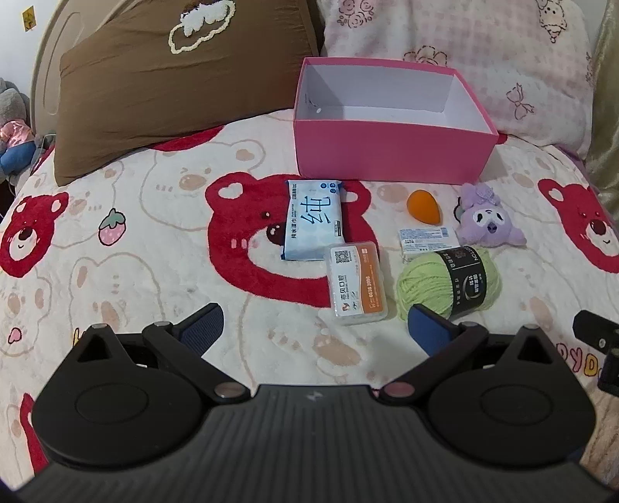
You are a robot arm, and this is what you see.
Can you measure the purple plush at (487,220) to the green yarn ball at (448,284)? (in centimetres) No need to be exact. 15 centimetres
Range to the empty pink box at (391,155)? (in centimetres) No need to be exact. 37 centimetres
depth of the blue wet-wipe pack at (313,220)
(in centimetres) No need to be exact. 37 centimetres
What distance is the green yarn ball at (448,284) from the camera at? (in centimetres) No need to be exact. 26 centimetres
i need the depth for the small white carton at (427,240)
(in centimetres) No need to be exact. 35 centimetres
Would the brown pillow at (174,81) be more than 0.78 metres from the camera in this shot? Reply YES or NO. NO
